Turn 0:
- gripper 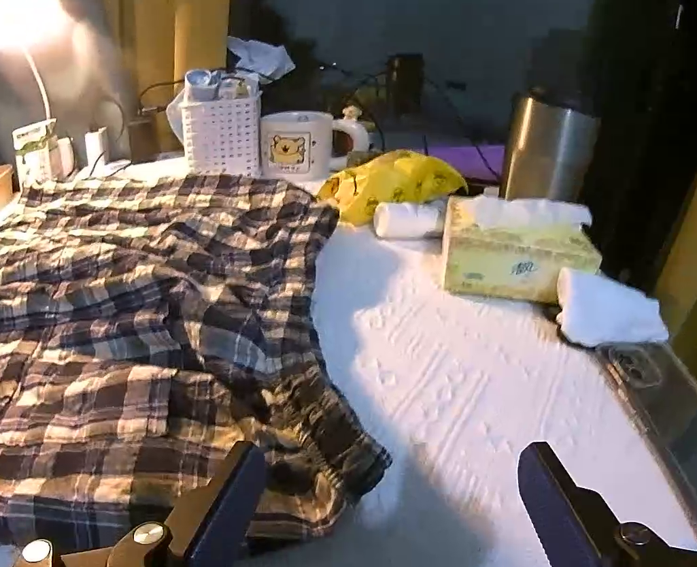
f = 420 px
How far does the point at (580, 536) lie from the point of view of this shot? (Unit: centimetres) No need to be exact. 6 cm
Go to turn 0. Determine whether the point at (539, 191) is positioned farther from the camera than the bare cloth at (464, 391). yes
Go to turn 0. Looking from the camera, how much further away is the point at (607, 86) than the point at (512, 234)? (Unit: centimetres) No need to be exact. 43 cm
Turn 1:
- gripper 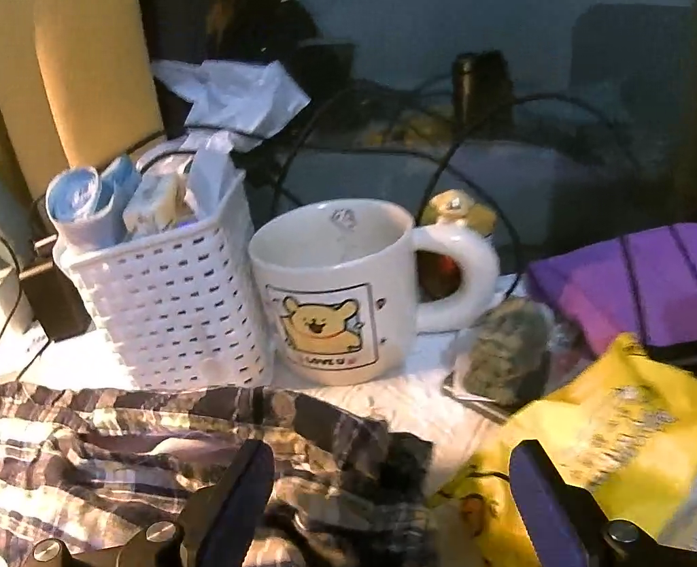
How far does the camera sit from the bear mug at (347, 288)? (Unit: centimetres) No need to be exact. 21 cm
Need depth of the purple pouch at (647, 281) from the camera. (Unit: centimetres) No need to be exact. 24 cm
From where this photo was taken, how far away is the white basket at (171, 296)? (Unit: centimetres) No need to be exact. 20 cm
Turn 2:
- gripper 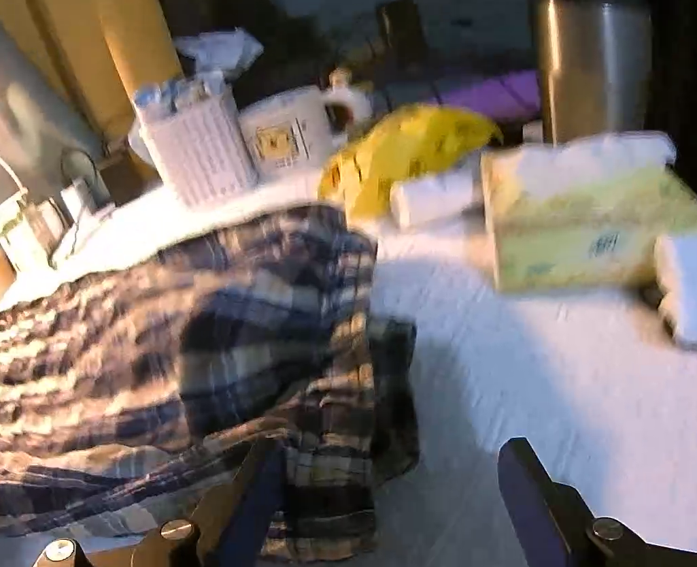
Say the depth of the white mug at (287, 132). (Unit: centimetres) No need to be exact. 42 cm
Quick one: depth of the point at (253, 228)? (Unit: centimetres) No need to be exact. 24 cm
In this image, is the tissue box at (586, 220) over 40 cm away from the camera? no
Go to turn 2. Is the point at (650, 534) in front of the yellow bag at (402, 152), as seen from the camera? yes
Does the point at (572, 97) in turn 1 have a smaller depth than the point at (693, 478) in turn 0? no
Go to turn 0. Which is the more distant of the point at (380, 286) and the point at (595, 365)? the point at (380, 286)
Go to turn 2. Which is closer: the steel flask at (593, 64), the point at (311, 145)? the steel flask at (593, 64)
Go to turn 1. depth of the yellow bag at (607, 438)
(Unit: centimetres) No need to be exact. 12 cm
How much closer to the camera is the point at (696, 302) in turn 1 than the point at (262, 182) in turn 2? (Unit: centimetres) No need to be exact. 23 cm
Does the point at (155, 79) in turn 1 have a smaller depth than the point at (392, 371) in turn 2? no
